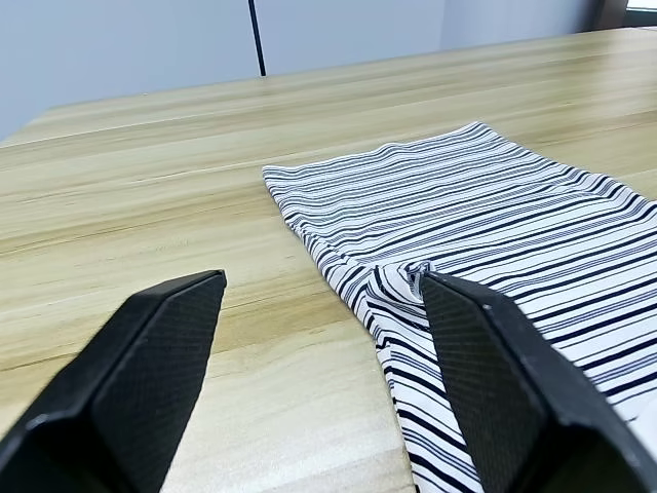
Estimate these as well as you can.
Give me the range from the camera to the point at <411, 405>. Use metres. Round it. 0.16 metres
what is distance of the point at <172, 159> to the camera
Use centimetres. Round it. 43 centimetres
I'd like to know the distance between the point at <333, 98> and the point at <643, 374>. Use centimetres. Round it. 59 centimetres
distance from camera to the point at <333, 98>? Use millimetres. 595 millimetres
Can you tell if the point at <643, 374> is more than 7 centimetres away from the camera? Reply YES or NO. YES
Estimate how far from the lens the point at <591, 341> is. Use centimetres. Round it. 18 centimetres
